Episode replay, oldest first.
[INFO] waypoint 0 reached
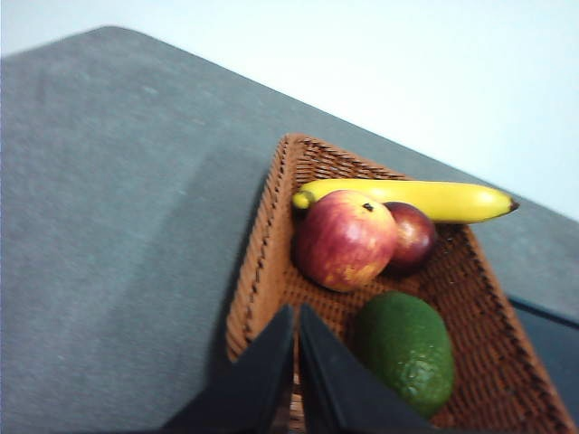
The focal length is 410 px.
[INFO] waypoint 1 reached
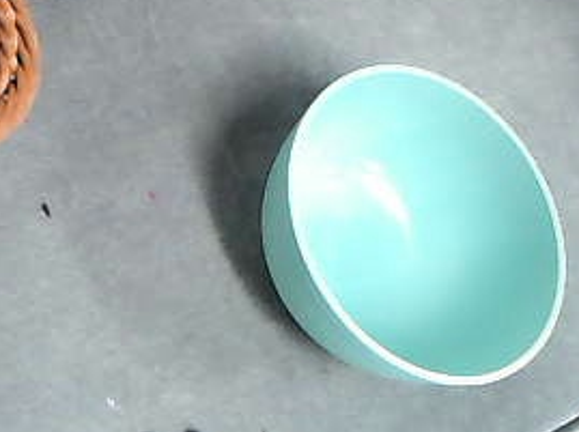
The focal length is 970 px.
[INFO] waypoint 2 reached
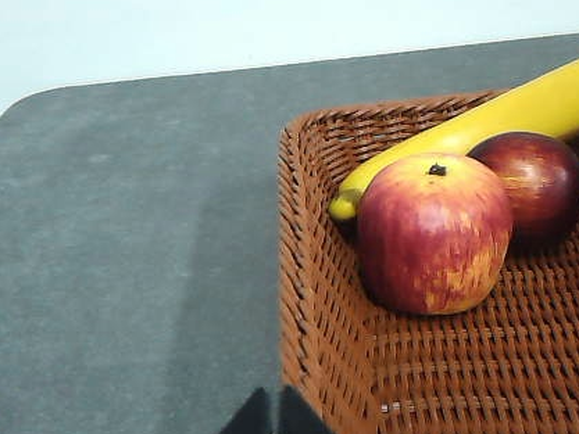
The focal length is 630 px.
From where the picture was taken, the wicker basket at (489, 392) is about 10.2 inches away.
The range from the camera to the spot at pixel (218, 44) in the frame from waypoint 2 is 26.9 inches.
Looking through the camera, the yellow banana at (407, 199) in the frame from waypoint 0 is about 14.6 inches away.
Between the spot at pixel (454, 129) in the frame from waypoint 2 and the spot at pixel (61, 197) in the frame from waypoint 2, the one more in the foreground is the spot at pixel (454, 129) in the frame from waypoint 2.
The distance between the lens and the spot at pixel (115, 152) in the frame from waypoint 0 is 14.0 inches.
